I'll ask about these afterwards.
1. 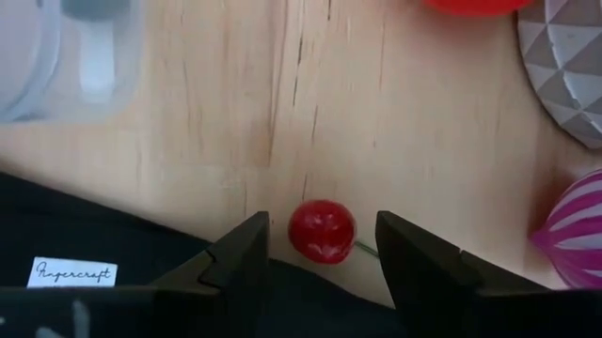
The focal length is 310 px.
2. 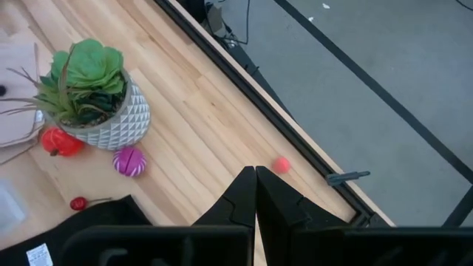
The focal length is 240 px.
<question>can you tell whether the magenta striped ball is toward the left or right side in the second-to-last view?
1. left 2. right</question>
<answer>2. right</answer>
